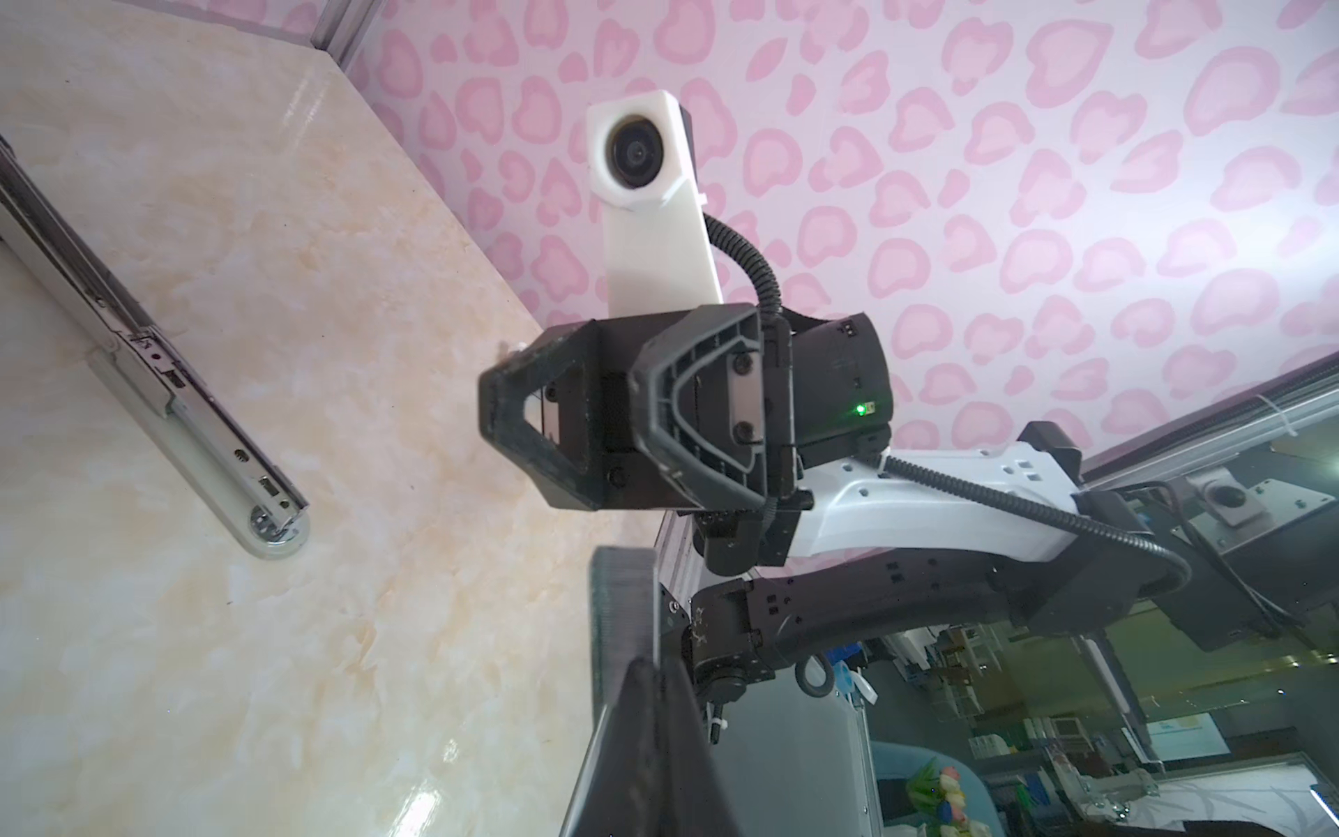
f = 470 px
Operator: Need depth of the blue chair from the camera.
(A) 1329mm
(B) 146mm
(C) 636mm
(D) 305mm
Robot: (A) 1329mm
